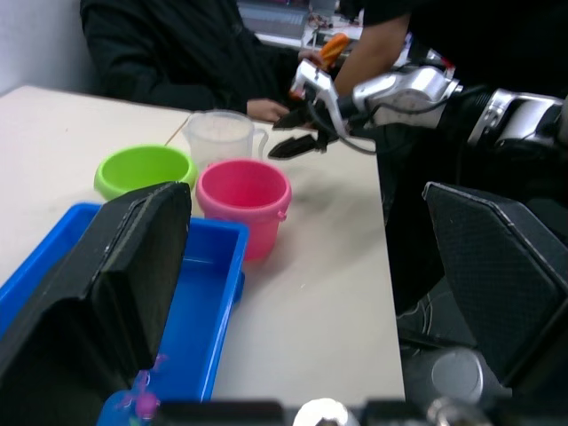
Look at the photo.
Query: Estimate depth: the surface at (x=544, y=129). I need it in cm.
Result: About 36.5 centimeters.
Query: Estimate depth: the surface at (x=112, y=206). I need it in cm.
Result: About 7.2 centimeters.
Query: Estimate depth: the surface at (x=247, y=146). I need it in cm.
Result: About 48.5 centimeters.
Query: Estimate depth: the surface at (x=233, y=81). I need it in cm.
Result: About 98.5 centimeters.
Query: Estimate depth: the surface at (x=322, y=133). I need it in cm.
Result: About 49.4 centimeters.
